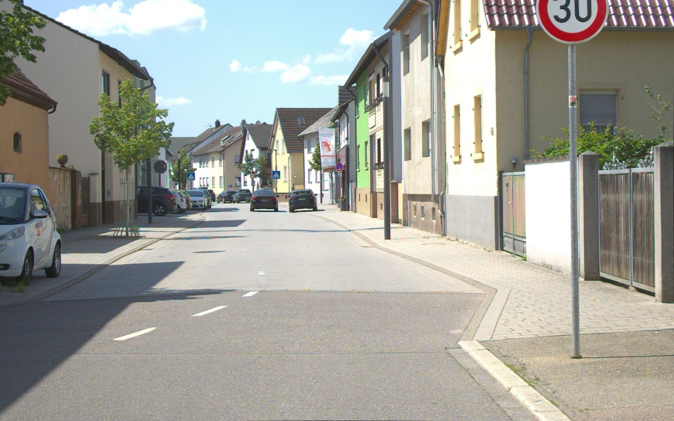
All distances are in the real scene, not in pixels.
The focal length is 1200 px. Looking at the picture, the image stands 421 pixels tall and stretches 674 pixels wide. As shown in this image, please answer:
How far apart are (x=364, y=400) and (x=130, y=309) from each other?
262 inches

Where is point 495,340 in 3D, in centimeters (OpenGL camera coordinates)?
(156, -129, -1169)

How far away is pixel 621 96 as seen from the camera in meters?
26.4

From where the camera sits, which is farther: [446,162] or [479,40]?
[446,162]

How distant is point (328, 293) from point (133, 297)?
103 inches

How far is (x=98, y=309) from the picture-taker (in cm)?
1482

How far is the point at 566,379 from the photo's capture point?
9288 mm

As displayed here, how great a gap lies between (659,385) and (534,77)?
58.3 ft

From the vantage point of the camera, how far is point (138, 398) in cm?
858

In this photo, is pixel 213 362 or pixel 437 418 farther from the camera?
pixel 213 362

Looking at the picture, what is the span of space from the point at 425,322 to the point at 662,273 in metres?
3.49

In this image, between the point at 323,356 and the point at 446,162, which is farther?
the point at 446,162

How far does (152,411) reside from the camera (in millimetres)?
8115

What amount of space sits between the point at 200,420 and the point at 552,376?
3.10 m

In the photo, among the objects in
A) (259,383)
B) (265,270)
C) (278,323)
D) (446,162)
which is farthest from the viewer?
(446,162)

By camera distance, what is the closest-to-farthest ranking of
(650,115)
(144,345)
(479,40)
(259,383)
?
(259,383), (144,345), (650,115), (479,40)

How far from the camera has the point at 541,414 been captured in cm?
796

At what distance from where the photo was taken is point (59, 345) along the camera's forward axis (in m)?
11.6

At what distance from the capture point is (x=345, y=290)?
1626cm

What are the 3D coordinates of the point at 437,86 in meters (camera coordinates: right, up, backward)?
(3.06, 3.54, -35.62)

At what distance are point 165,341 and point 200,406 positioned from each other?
11.2ft

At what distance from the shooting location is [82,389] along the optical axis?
8934mm

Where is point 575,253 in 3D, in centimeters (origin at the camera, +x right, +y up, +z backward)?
(375, -73, -1874)
